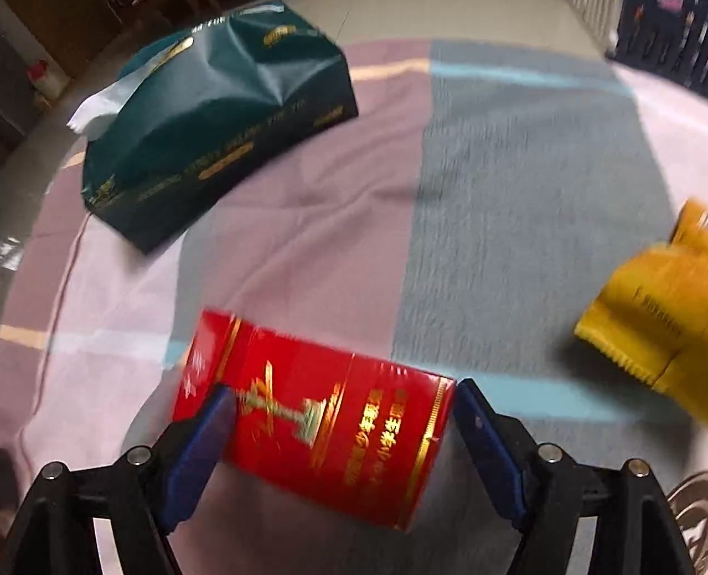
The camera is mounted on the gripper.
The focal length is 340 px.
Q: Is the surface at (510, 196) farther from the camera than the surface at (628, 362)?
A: Yes.
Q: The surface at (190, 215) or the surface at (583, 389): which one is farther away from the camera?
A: The surface at (190, 215).
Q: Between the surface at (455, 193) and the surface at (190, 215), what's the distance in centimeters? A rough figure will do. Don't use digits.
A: Fourteen centimetres.
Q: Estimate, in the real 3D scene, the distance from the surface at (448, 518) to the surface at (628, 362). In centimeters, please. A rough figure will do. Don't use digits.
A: Nine centimetres.
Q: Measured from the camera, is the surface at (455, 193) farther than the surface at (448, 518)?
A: Yes.
